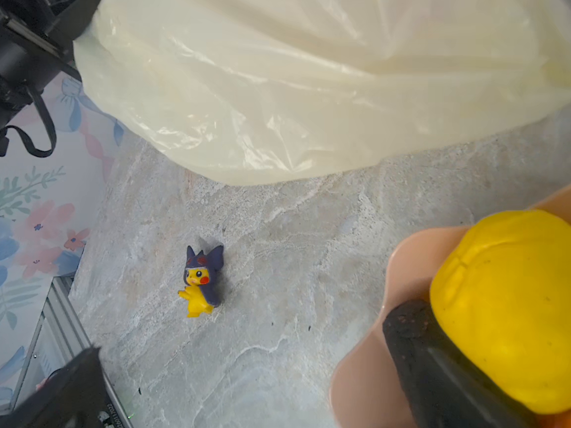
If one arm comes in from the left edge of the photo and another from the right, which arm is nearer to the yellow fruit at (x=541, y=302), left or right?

right

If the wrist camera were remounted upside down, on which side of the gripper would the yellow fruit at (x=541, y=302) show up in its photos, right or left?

left

